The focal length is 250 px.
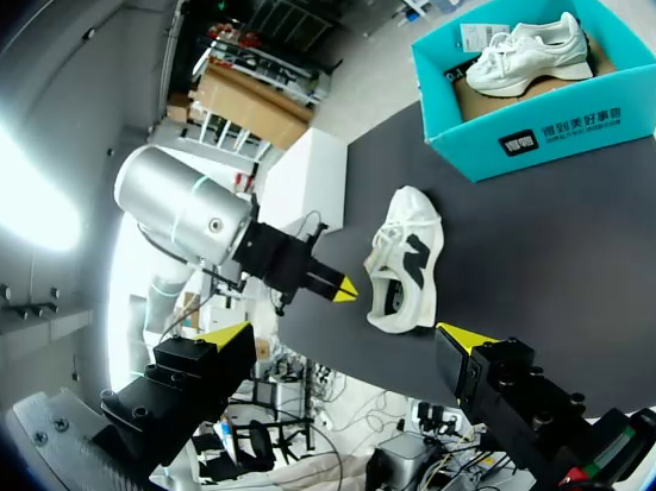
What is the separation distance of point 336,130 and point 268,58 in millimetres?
1572

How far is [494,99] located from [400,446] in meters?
1.339

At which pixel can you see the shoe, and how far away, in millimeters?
[403, 257], 414 millimeters

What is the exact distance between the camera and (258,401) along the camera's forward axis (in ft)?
5.896

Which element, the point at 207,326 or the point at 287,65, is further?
the point at 207,326

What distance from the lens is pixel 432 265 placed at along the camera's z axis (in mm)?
439

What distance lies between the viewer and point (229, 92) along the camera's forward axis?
2.749m

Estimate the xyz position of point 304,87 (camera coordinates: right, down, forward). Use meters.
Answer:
(-0.368, -2.211, 3.029)

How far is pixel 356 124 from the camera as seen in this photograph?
2.220m

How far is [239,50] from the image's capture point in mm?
2440

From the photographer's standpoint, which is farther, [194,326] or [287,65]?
[194,326]

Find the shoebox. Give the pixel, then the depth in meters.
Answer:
(547,137), 0.227 meters

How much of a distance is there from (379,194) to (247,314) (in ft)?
12.152

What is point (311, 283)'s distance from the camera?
360mm

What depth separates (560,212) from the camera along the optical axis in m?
0.257

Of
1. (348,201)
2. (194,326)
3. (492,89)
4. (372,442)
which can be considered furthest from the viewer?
(194,326)

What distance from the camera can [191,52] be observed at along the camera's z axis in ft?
10.584

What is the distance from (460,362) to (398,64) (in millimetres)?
2568

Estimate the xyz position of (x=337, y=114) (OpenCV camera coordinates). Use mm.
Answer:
(92, -1500, 2616)
